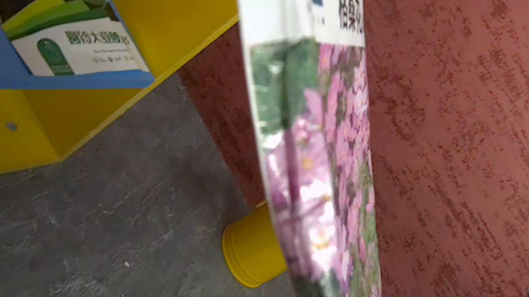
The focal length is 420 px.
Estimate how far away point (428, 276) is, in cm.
70.0
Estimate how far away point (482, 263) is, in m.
0.68
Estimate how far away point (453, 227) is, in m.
0.68
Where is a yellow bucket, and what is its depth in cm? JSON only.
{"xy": [253, 254], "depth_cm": 55.6}
